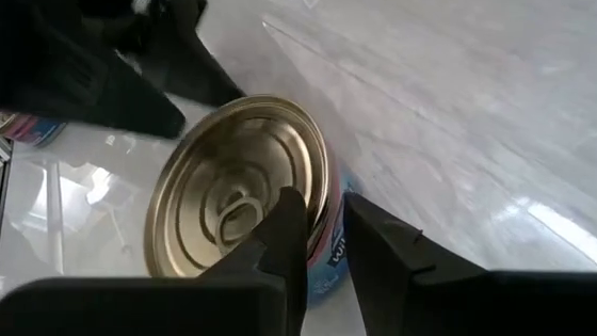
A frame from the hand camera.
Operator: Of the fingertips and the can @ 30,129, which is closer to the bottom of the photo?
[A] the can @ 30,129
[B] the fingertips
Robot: B
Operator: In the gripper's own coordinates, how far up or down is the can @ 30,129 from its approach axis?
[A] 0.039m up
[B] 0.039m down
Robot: B
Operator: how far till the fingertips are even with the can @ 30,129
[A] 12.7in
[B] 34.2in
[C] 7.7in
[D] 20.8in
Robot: C
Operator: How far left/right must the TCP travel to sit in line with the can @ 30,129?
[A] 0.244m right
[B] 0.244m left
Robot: B
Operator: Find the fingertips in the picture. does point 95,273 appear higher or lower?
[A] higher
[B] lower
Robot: B
